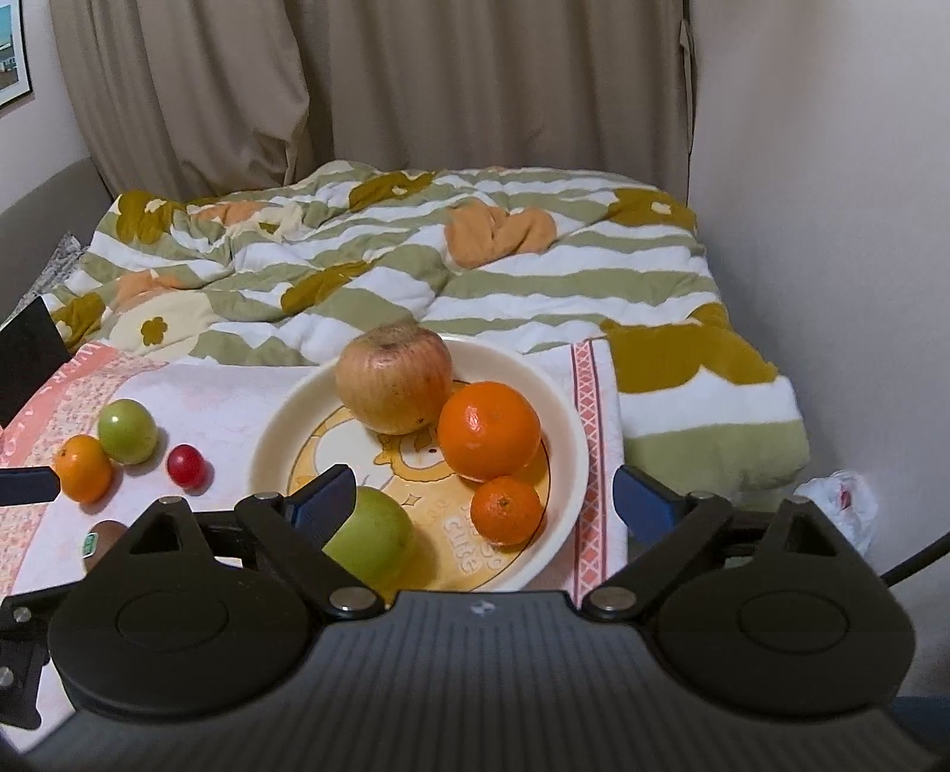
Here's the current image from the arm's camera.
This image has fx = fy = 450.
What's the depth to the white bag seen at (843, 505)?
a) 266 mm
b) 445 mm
b)
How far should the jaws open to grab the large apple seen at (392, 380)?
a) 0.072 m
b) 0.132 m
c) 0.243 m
a)
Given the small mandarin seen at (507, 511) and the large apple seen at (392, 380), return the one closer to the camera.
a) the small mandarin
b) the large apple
a)
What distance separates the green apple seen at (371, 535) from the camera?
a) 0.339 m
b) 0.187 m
b)
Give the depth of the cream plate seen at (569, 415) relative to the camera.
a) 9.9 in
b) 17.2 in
a)
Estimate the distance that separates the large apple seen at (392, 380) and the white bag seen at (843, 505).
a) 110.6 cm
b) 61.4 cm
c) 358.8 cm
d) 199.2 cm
b)
